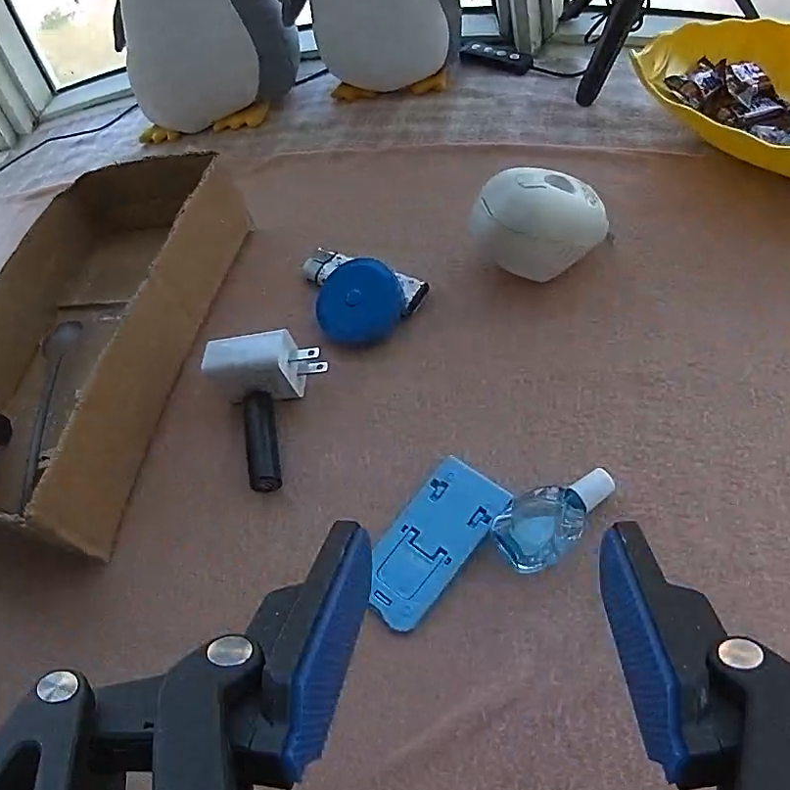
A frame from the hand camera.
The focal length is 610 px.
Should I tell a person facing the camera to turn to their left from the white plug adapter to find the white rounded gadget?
Yes
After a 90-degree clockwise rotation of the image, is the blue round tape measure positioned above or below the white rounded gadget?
Above
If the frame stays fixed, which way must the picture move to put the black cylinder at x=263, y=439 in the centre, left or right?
Right
